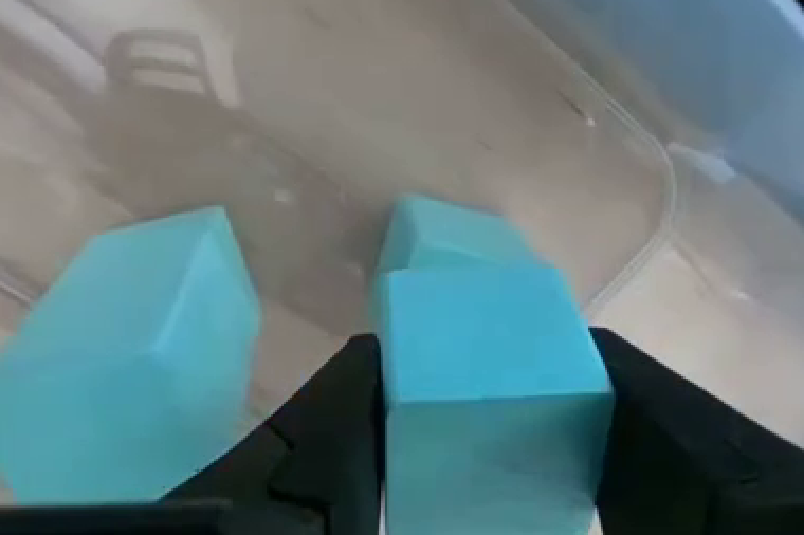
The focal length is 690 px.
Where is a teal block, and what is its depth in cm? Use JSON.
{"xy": [489, 400], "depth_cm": 8.3}
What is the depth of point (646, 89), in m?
0.158
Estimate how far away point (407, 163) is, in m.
0.160
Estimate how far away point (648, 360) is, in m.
0.092
